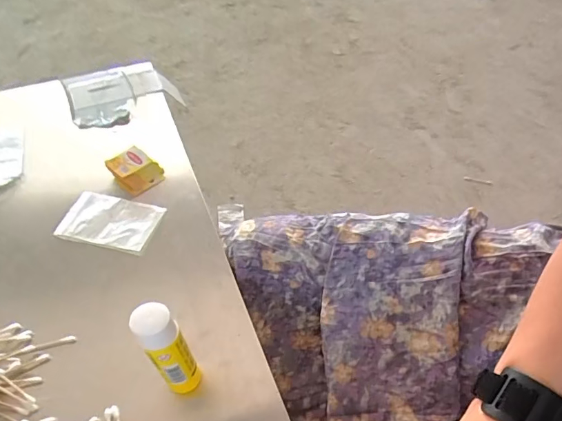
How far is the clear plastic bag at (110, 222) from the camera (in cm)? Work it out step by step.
Edges: (53, 234), (166, 210)
Actual span ≈ 12.9 cm
Span in the image = √((166 − 53)² + (234 − 210)²) = 116 px
Focal length ≈ 440 px
Distance from the camera = focal length × actual span ÷ span in the image = 440 × 12.9 ÷ 116 = 48.9 cm
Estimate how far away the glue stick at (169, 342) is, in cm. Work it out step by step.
Edges: (139, 305), (194, 391)
Actual span ≈ 8.0 cm
Span in the image = √((194 − 139)² + (391 − 305)²) = 102 px
Distance from the camera = focal length × actual span ÷ span in the image = 440 × 8.0 ÷ 102 = 34.5 cm
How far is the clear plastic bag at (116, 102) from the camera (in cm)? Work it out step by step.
Edges: (69, 108), (175, 85)
Actual span ≈ 15.7 cm
Span in the image = √((175 − 69)² + (108 − 85)²) = 108 px
Distance from the camera = focal length × actual span ÷ span in the image = 440 × 15.7 ÷ 108 = 64.0 cm
